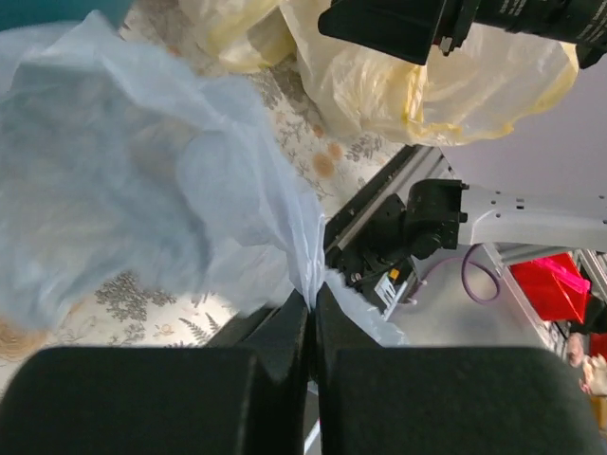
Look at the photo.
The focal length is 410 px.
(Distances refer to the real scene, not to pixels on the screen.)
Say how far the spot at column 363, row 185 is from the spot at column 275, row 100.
18.5 cm.
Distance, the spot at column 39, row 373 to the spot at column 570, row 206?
52.8 cm.
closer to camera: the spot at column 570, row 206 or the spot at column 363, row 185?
The spot at column 570, row 206.
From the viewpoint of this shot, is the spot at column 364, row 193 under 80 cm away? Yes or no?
Yes.
